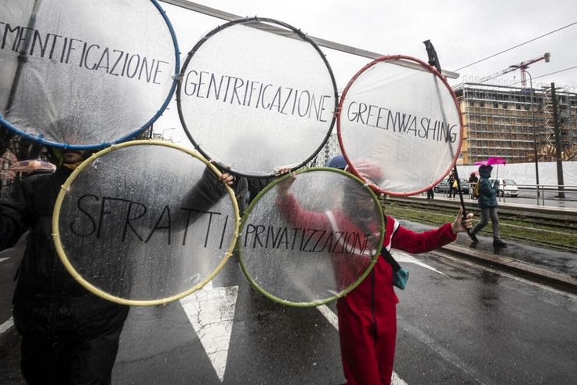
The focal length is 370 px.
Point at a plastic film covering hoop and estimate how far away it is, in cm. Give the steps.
Location: (144, 222)
Endpoints: (52, 231), (238, 216)
Size in pixels = sqrt((238 - 52)**2 + (231 - 216)**2) = 187 px
Physical size ~ 69.0 cm
Depth = focal length * physical size / size in pixels = 370 * 69.0 / 187 = 136.5 cm
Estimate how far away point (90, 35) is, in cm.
133.4
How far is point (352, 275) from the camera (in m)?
1.582
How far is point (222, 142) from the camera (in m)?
1.398
